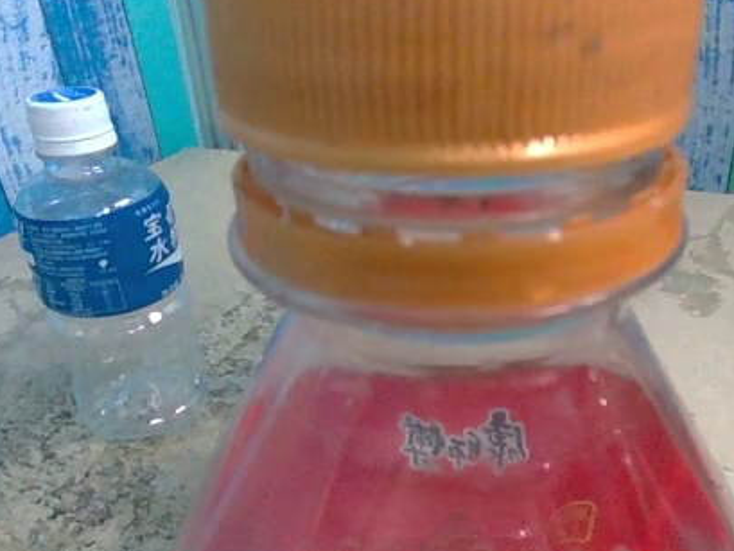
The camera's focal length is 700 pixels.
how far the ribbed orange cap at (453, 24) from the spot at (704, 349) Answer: They're about 0.394 meters apart.
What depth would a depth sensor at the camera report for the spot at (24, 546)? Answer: That's 0.297 meters.
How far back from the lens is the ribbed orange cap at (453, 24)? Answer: Roughly 0.036 meters.
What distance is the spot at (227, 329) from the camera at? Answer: About 0.443 meters from the camera.
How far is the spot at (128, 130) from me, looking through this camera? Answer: 0.742 meters, roughly.
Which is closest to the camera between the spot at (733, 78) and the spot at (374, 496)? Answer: Looks like the spot at (374, 496).
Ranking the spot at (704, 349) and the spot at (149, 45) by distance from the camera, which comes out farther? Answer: That would be the spot at (149, 45).
